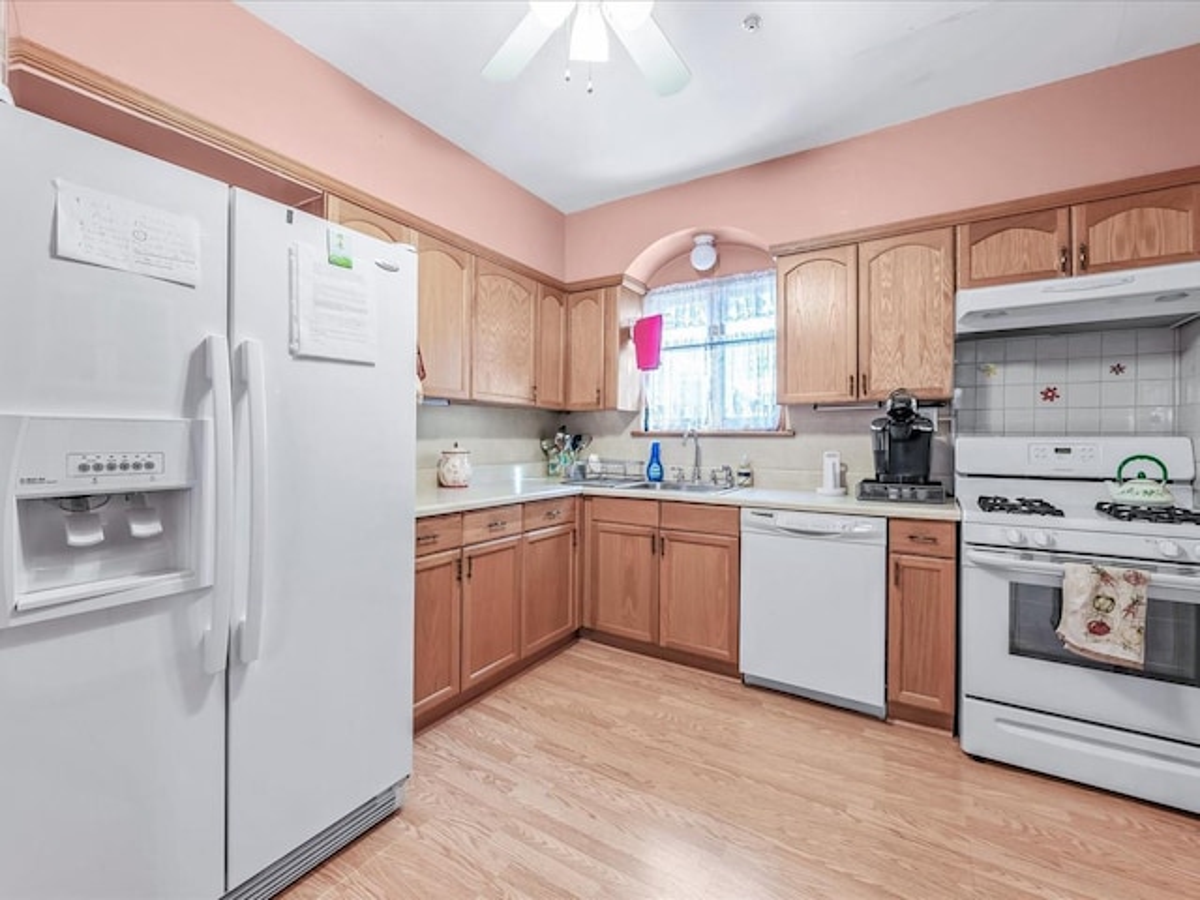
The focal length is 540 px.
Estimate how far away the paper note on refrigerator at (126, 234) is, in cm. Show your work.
Edges: (54, 217), (200, 250)
True size ≈ 30.0 cm
Apparent size = √((200 - 54)² + (250 - 217)²) = 150 px
Distance = focal length × true size / apparent size = 540 × 30.0 / 150 = 108.0 cm
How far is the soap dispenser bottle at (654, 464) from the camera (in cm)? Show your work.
Edges: (654, 440), (654, 483)
True size ≈ 26.8 cm
Apparent size = 483 - 440 = 43 px
Distance = focal length × true size / apparent size = 540 × 26.8 / 43 = 336.6 cm
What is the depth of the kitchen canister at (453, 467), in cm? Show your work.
Edges: (456, 441), (456, 488)
True size ≈ 25.3 cm
Apparent size = 488 - 441 = 47 px
Distance = focal length × true size / apparent size = 540 × 25.3 / 47 = 290.7 cm
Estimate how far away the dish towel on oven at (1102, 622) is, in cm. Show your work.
Edges: (1102, 566), (1102, 663)
True size ≈ 30.9 cm
Apparent size = 663 - 566 = 97 px
Distance = focal length × true size / apparent size = 540 × 30.9 / 97 = 172.0 cm
